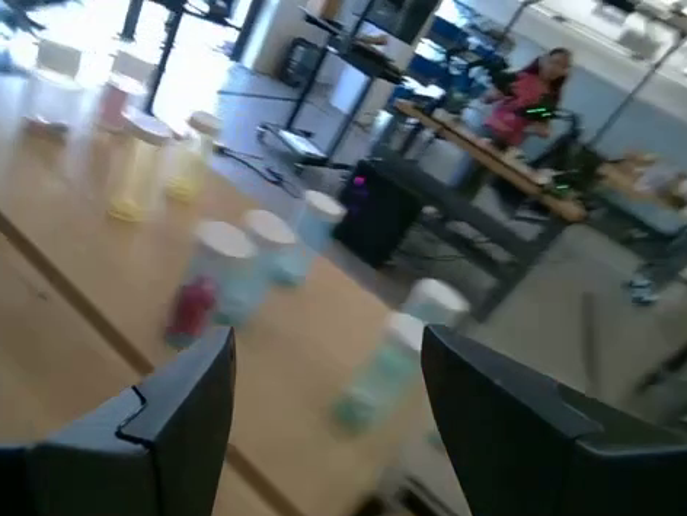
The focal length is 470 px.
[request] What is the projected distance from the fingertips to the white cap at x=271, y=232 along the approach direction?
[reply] 12.7cm
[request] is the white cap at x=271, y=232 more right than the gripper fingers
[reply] No
